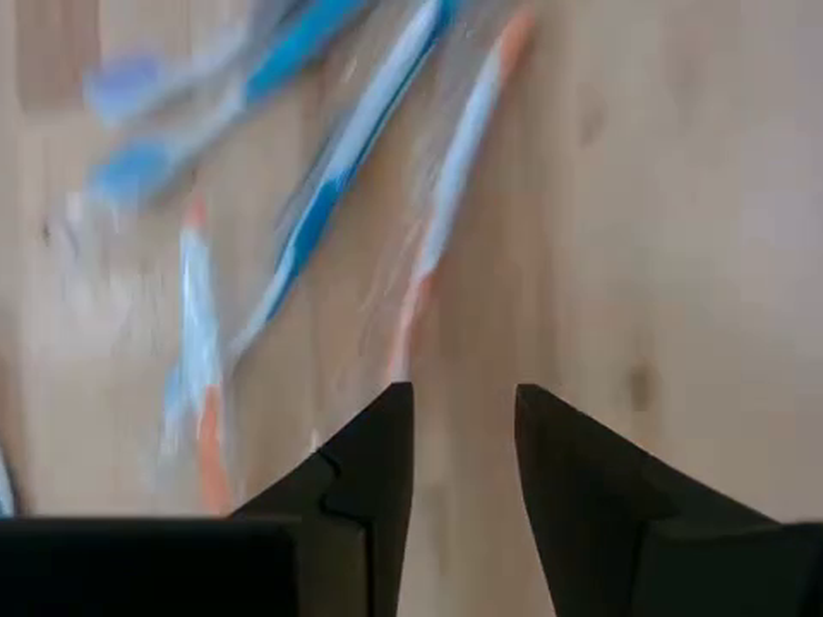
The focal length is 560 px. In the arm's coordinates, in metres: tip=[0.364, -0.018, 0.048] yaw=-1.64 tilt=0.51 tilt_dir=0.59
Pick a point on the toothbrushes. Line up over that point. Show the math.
Toothbrushes: at (318, 213)
Going straight down, the gripper lands at: (511, 380)
Offset right in the image: about -0.064 m
Offset up in the image: about 0.054 m
Image right, in the arm's axes = (cos(yaw), sin(yaw)) = (cos(-1.64), sin(-1.64)) = (-0.069, -0.998)
Image up, in the arm's axes = (-sin(yaw), cos(yaw)) = (0.998, -0.069)
Move = offset right * image right + offset up * image up = -0.064 * (-0.069, -0.998) + 0.054 * (0.998, -0.069) = (0.058, 0.060) m
Goal = tip + move = (0.364, -0.018) + (0.058, 0.060) = (0.422, 0.042) m
Distance to move = sqrt(0.058^2 + 0.060^2) = 0.083 m
Already lined up (within 0.02 m)? 0.083 >= 0.02, so no
